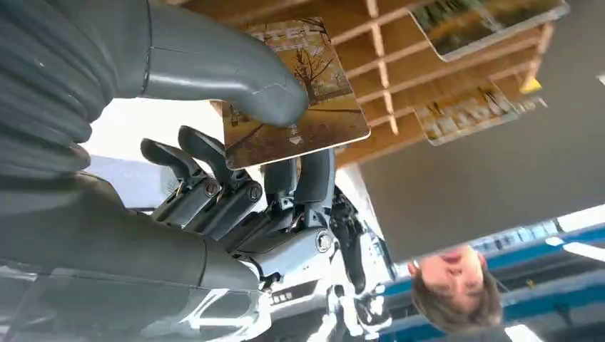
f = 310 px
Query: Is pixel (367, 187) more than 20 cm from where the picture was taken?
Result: yes
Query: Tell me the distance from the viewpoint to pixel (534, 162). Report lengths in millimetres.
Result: Its depth is about 305 mm.
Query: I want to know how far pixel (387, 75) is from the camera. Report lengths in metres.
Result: Maybe 0.198 m.
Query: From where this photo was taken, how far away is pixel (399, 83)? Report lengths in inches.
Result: Approximately 7.8 in.
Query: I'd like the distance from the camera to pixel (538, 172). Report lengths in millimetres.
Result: Close to 300 mm.
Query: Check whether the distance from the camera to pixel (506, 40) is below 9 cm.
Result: no
